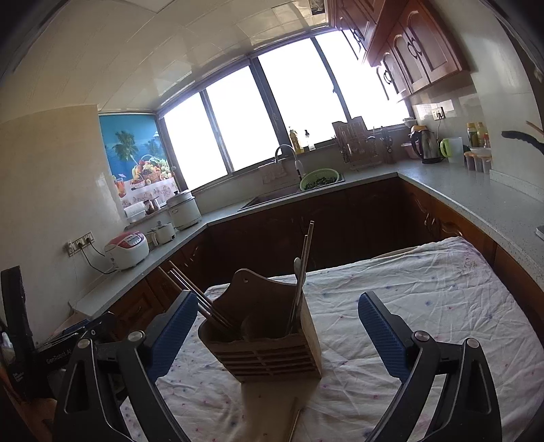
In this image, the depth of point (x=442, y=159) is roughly 39 inches.
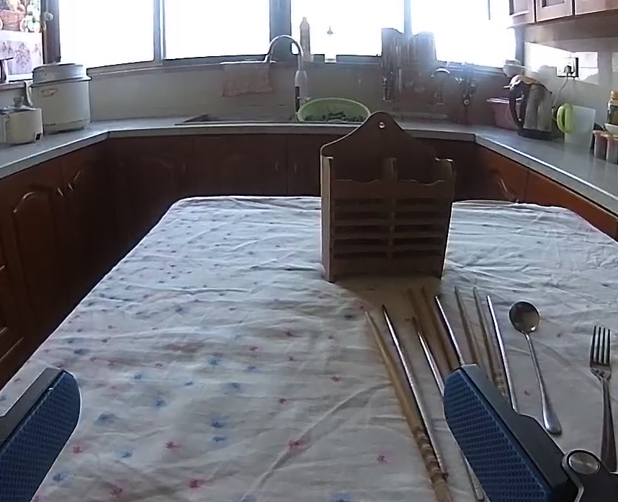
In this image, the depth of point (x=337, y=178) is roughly 18 inches.
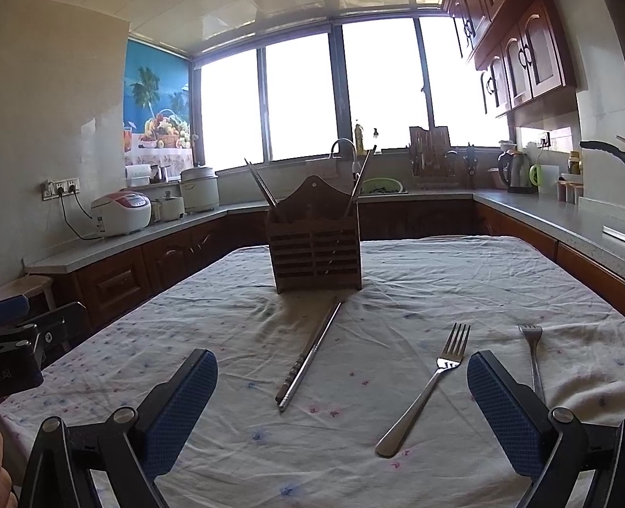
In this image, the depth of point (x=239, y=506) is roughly 5 inches.
